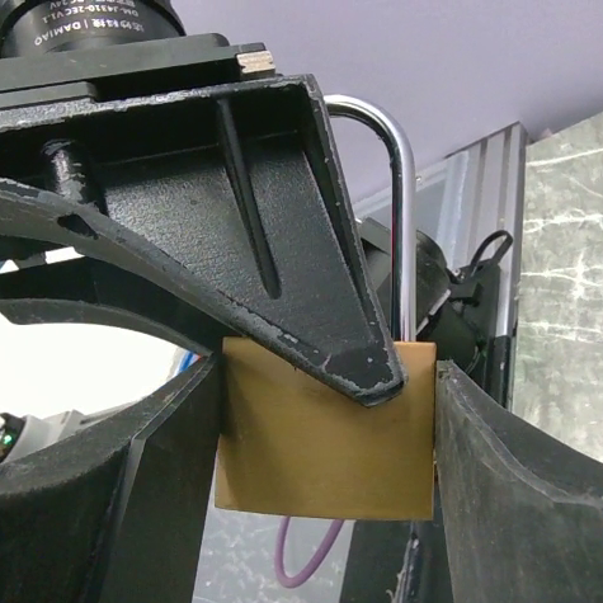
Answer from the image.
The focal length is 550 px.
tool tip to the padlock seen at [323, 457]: 0.9 in
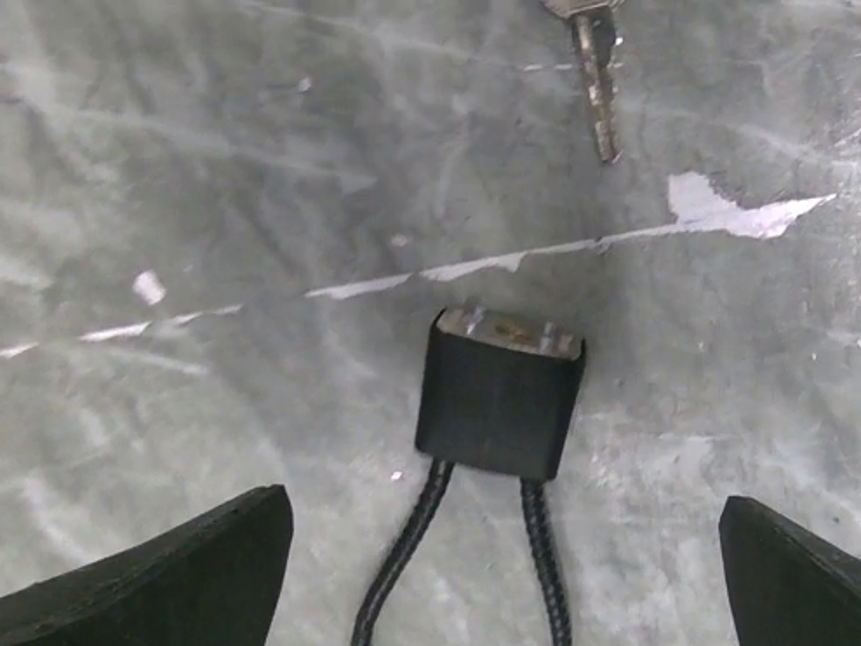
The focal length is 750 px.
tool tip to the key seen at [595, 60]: 3.6 in
